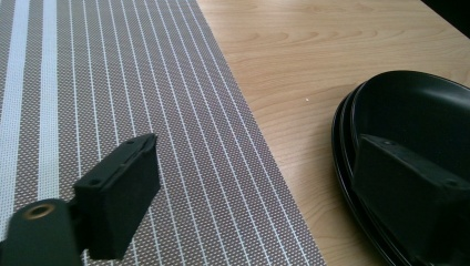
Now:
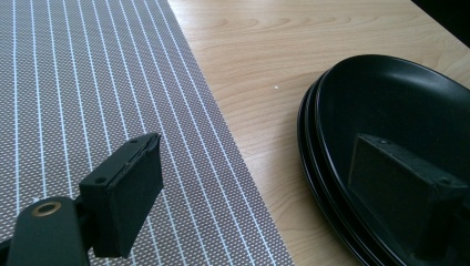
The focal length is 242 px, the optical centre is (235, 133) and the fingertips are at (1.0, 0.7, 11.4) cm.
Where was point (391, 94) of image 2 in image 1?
[422, 109]
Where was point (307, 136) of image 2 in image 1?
[343, 148]
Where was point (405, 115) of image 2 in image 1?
[436, 130]
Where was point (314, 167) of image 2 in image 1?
[350, 177]
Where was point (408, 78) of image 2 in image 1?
[439, 93]
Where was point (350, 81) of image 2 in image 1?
[383, 95]
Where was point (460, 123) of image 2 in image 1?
out of view
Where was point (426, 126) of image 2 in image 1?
[458, 142]
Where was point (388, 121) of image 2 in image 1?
[420, 135]
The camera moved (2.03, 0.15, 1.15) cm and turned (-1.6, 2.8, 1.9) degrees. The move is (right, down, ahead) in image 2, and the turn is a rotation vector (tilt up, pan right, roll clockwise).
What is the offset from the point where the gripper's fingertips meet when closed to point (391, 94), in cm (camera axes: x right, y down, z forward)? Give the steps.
Same point in image 1: (422, 109)
Lens distortion: small, but the shift is too small to rely on once the turn is undone
Estimated depth ≈ 22.1 cm
Right of the camera ≈ 14.5 cm
Down from the camera ≈ -3.6 cm
Offset = (right, down, depth) − fingertips = (14.5, -3.6, 22.1) − (1.0, 0.7, 11.4) = (13.5, -4.3, 10.7) cm
Is that point where the fingertips would close? no
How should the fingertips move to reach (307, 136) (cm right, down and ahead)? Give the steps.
Same point in image 1: (343, 148)
Lens distortion: small
Without the rotation = (343, 148) rotated by (1.6, -2.8, -1.9) degrees = (329, 138)
Parallax in x = 329 − 307 = 22 px
Pixels from centre = 329 − 235 = 94 px
Depth = (focal length × move right − pixels from centre × move ahead) ÷ parallax = (242 × 2.03 − 94 × 1.15) ÷ 22 = (491.26 − 108.1) ÷ 22 = 383.16 ÷ 22 = 17.4 cm
Right of the camera = (x − centre x) × depth ÷ focal length = (307 − 235) × 17.4 ÷ 242 = 5.2 cm
Down from the camera = (y − centre y) × depth ÷ focal length = (136 − 133) × 17.4 ÷ 242 = 0.2 cm
Offset = (right, down, depth) − fingertips = (5.2, 0.2, 17.4) − (1.0, 0.7, 11.4) = (4.2, -0.5, 6.0) cm
Is that point where the fingertips would close? no
